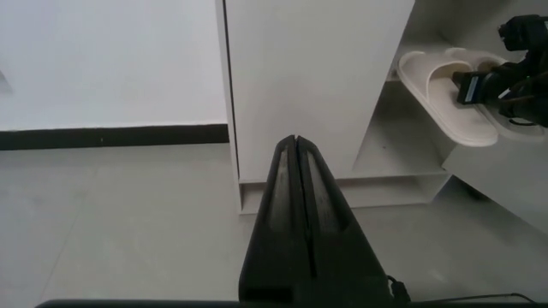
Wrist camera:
Please compare pixel (485, 89) and pixel (123, 142) and say which is nearer to the camera. Answer in a sentence. -> That would be pixel (485, 89).
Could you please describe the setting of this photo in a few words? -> Indoors, on a pale grey floor
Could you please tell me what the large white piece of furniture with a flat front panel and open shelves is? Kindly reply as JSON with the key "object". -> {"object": "cabinet"}
Determine whether pixel (435, 62) is located at a distance greater than 81 cm from the camera. -> Nope.
Is pixel (180, 222) further back in the scene than pixel (157, 141)? -> Nope.
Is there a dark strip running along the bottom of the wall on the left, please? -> Yes, a dark strip runs along the bottom of the wall on the left.
Which is further off, the grey floor at (128, 222) or pixel (478, 69)? Tell me briefly. -> The grey floor at (128, 222), I'd say.
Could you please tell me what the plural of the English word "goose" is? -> The plural of "goose" is "geese".
